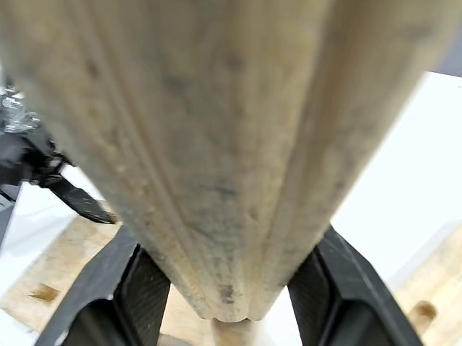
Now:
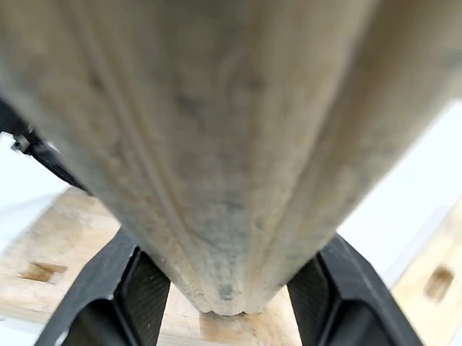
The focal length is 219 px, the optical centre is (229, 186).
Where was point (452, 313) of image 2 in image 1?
out of view
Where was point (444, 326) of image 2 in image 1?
out of view
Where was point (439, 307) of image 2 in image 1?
out of view
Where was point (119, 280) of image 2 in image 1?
on the gripper
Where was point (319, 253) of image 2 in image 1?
on the gripper
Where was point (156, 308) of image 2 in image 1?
on the gripper
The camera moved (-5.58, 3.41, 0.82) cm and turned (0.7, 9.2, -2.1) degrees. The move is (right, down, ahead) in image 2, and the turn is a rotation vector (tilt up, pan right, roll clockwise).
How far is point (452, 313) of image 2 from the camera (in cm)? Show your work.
In image 1: out of view, so can't triangulate
Depth by eye ≈ 11.8 cm
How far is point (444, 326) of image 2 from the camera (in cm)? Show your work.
In image 1: out of view, so can't triangulate
Depth by eye ≈ 11.4 cm
